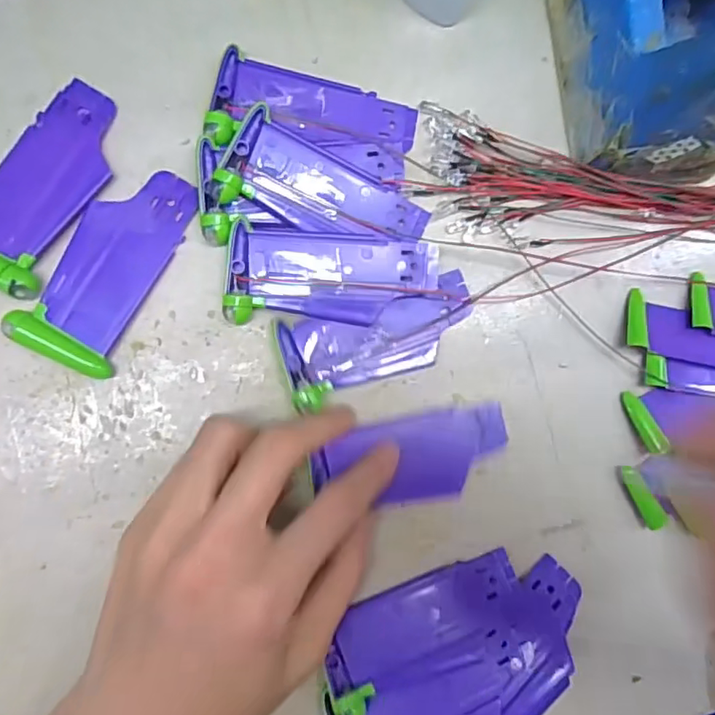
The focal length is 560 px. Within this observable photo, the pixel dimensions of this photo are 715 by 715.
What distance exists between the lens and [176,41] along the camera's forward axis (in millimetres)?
247

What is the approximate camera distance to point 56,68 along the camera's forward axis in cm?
24.1

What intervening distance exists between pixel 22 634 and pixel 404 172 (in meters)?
0.25

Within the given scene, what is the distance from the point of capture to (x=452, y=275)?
0.26m

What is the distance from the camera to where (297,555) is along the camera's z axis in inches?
7.59

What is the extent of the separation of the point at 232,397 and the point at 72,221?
9.9 cm

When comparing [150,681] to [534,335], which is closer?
[150,681]

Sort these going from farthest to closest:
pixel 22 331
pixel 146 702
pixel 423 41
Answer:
pixel 423 41
pixel 22 331
pixel 146 702

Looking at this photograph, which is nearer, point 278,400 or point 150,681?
point 150,681

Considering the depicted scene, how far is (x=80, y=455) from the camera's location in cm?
23.5

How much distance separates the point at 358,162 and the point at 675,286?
0.542ft

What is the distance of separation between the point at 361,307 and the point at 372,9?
0.468 ft

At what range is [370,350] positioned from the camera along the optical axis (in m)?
0.25

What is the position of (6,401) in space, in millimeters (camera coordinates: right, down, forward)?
(-143, 18, 233)

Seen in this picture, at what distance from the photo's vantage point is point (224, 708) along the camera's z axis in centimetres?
18.9

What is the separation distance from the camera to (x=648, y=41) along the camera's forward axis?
21.9 cm

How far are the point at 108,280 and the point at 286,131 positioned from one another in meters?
0.10

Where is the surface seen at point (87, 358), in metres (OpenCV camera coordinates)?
(-0.110, 0.000, 0.232)

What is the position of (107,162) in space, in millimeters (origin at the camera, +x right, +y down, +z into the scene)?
(-107, -84, 241)

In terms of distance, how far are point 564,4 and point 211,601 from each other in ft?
0.96

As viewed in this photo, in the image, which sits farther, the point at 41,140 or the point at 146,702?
the point at 41,140

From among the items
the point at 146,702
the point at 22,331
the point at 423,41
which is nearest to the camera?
the point at 146,702

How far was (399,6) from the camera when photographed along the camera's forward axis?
261 millimetres
